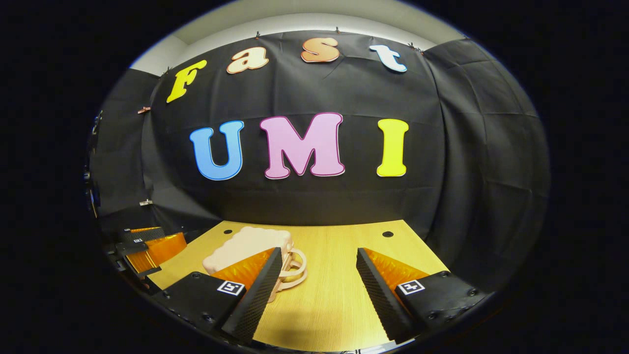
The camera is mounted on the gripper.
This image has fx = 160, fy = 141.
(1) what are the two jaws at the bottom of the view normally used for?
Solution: gripping and picking up objects
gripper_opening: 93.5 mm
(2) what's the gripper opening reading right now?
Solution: 93.5 mm
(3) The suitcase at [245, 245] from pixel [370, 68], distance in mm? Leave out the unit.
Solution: 1023
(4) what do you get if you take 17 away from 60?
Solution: 60 minus 17 is 43.
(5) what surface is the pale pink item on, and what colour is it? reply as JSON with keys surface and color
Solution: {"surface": "table", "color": "light yellow-brown"}
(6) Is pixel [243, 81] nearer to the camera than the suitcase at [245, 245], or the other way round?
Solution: suitcase at [245, 245]
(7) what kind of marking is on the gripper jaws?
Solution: square black-and-white tags
